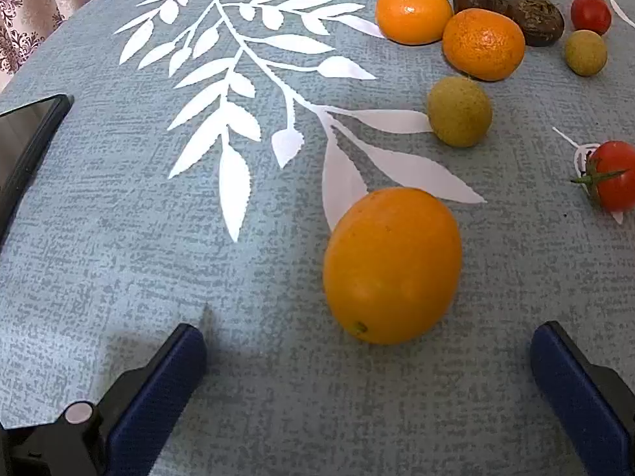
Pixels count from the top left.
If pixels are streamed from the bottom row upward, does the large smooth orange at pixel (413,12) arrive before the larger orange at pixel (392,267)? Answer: no
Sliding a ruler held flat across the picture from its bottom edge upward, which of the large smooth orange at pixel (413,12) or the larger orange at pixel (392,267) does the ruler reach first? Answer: the larger orange
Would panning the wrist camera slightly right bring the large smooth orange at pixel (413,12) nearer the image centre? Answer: yes
